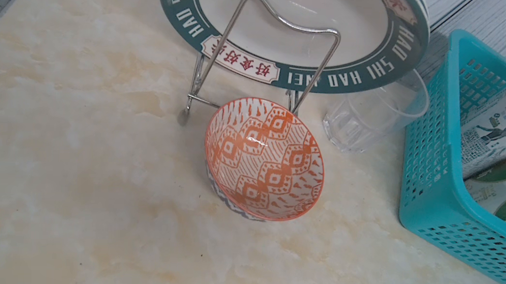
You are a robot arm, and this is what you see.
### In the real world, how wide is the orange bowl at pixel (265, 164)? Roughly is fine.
11 cm

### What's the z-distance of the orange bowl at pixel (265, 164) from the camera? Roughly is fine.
34 cm

